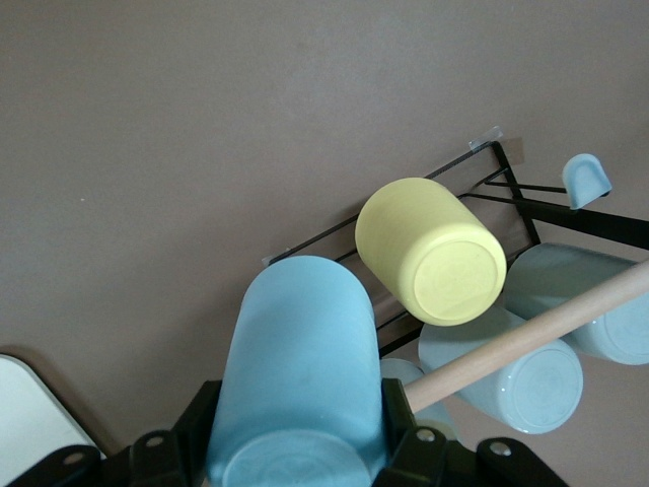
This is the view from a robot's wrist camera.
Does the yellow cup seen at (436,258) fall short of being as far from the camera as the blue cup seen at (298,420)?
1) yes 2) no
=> 2
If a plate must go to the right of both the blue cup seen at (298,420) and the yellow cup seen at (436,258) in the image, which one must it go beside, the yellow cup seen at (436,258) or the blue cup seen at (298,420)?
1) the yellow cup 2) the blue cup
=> 1
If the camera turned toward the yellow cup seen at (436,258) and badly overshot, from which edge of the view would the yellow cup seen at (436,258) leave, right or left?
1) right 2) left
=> 2
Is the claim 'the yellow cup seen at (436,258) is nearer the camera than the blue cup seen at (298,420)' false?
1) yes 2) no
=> 1
